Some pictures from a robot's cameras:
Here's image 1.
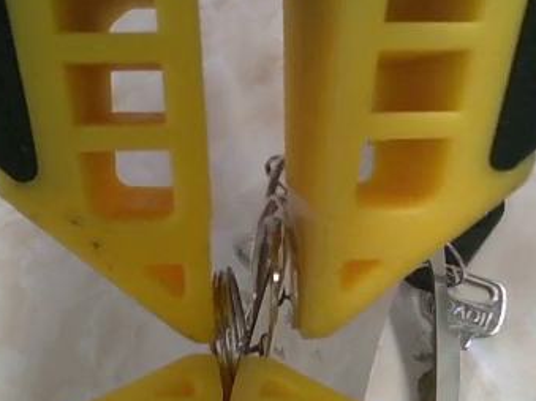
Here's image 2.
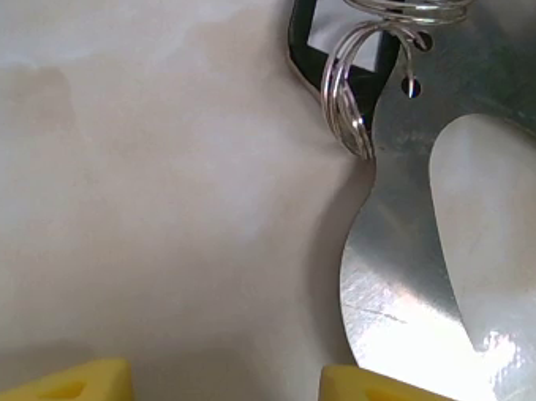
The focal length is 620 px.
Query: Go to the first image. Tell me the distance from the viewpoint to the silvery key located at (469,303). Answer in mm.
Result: Depth: 213 mm.
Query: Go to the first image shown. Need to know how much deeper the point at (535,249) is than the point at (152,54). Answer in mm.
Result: 152 mm, approximately.
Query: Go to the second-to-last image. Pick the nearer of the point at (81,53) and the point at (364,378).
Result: I'd say the point at (81,53).
